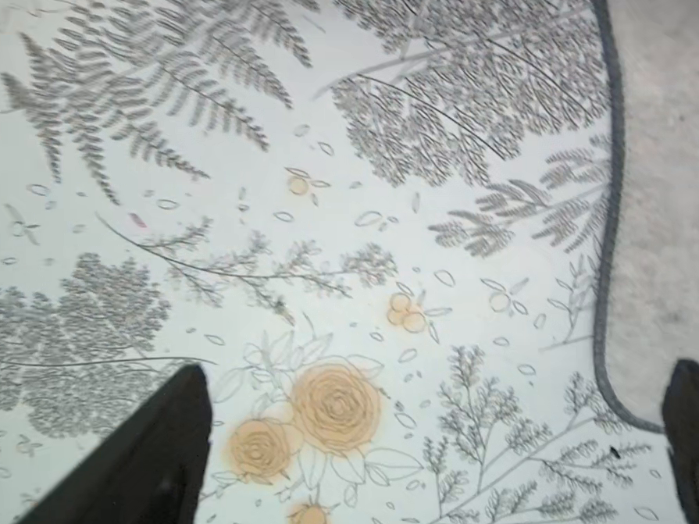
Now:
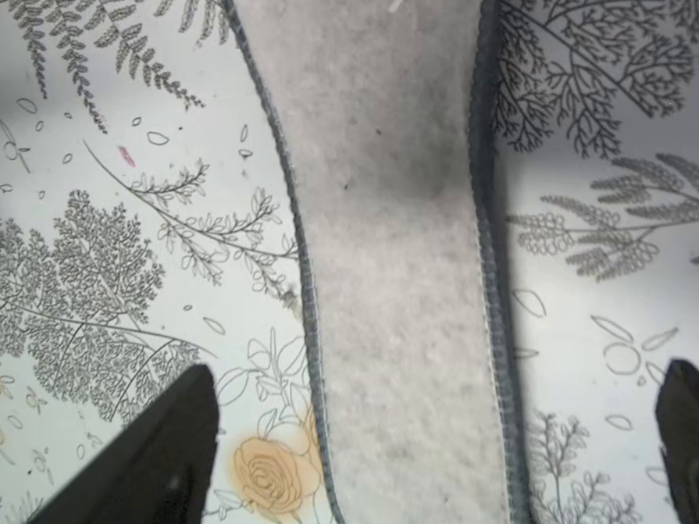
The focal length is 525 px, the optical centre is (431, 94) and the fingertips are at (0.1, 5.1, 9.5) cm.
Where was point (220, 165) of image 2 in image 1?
[222, 218]
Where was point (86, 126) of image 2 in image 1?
[99, 201]
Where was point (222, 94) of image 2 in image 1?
[225, 168]
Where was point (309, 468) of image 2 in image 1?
[295, 431]
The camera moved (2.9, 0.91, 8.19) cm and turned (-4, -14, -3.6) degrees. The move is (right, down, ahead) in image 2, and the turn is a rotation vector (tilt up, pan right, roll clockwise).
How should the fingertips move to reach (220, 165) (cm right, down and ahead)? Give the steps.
Match in image 1: (222, 218)
Lens distortion: small
With the camera's turn undone = (222, 218) rotated by (4, 14, 3.6) degrees = (356, 165)
Disparity in x = 356 - 220 = 136 px
Pixels from centre = 356 - 431 = -75 px
Depth = (focal length × move right - pixels from centre × move ahead) / disparity = (525 × 2.9 - (-75) × 8.19) / 136 = (1522.5 - (-614.25)) / 136 = 2136.75 / 136 = 15.7 cm
Right of the camera = (x - centre x) × depth / focal length = (220 - 431) × 15.7 / 525 = -6.3 cm
Down from the camera = (y - centre y) × depth / focal length = (165 - 94) × 15.7 / 525 = 2.1 cm
From the fingertips = (right, down, depth) - fingertips = (-6.3, 2.1, 15.7) - (0.1, 5.1, 9.5) = (-6.4, -3.0, 6.2) cm
Between the fingers? no
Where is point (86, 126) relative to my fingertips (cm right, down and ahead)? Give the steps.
Match in image 1: (99, 201)
Lens distortion: small
With the camera's turn undone = (99, 201) rotated by (4, 14, 3.6) degrees = (255, 139)
Disparity in x = 255 - 86 = 169 px
Pixels from centre = 255 - 431 = -176 px
Depth = (focal length × move right - pixels from centre × move ahead) / disparity = (525 × 2.9 - (-176) × 8.19) / 169 = (1522.5 - (-1441.44)) / 169 = 2963.94 / 169 = 17.5 cm
Right of the camera = (x - centre x) × depth / focal length = (86 - 431) × 17.5 / 525 = -11.5 cm
Down from the camera = (y - centre y) × depth / focal length = (126 - 94) × 17.5 / 525 = 1.1 cm
From the fingertips = (right, down, depth) - fingertips = (-11.5, 1.1, 17.5) - (0.1, 5.1, 9.5) = (-11.6, -4.0, 8.0) cm
Between the fingers? no
